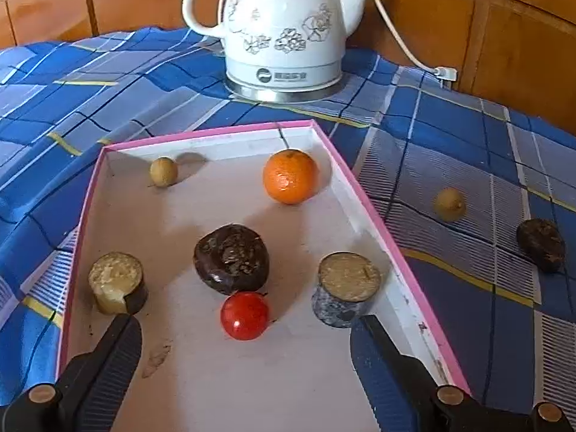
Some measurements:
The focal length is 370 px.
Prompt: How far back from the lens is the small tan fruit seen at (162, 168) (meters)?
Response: about 0.287 meters

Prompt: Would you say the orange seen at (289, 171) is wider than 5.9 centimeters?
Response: no

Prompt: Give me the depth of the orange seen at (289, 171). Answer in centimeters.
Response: about 26.1 centimeters

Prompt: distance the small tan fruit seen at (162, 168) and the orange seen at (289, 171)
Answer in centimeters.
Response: about 10.1 centimeters

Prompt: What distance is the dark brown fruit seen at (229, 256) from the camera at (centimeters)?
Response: about 20.9 centimeters

